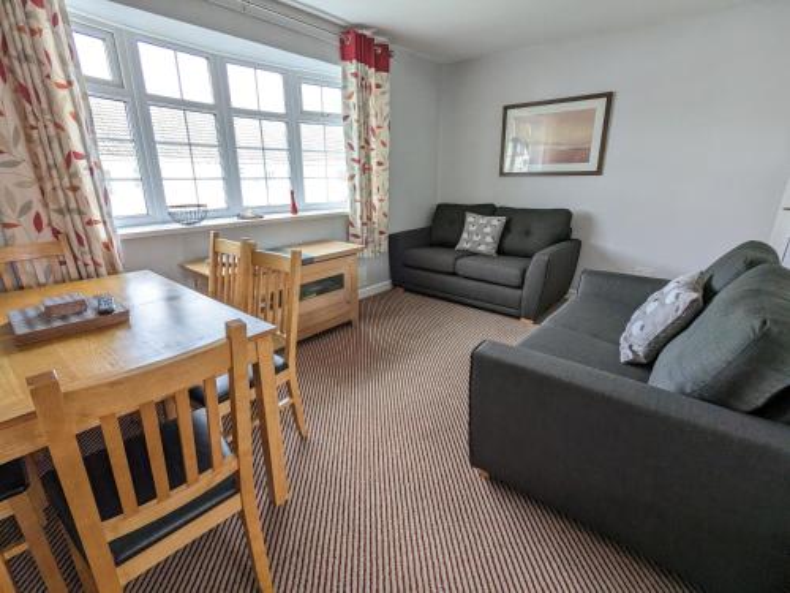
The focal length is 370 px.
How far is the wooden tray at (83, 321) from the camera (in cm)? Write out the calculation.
Opposite edges: (10, 331), (125, 305)
Actual span ≈ 38.2 cm
Span in the image = √((125 − 10)² + (331 − 305)²) = 118 px
Distance from the camera = focal length × actual span / span in the image = 370 × 38.2 / 118 = 119.8 cm
